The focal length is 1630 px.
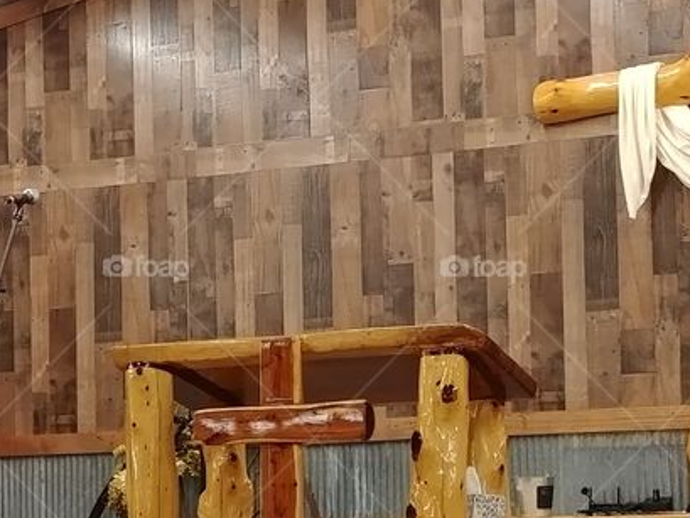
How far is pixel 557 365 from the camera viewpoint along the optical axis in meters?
7.50

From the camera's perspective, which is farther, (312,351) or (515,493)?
(515,493)

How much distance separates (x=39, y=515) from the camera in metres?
8.64

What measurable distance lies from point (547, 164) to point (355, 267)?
3.57 feet

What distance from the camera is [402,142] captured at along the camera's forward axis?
26.4 ft

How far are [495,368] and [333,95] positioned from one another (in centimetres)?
400

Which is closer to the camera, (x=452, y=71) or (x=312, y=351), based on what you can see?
(x=312, y=351)

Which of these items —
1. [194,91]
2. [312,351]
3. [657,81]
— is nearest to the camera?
[312,351]

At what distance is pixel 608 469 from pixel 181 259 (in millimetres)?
2542

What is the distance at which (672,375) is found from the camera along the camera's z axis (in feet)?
23.8

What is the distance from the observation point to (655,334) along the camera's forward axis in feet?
24.0

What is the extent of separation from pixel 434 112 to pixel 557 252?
963 mm

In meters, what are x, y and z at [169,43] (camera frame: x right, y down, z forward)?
(-0.91, -1.13, 8.71)

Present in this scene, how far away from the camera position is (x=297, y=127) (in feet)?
27.2

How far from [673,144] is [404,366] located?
297 centimetres

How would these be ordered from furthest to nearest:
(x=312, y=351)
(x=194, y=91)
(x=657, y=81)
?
(x=194, y=91), (x=657, y=81), (x=312, y=351)

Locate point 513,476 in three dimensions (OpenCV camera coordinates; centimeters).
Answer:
(78, 101, 750)

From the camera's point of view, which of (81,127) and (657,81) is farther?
(81,127)

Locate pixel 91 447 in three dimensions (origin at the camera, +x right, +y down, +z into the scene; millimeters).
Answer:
(-1312, 983, 8501)

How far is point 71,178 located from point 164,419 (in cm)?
450

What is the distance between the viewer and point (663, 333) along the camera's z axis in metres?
7.31

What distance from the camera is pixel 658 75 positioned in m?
7.31

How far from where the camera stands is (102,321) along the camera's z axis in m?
8.65
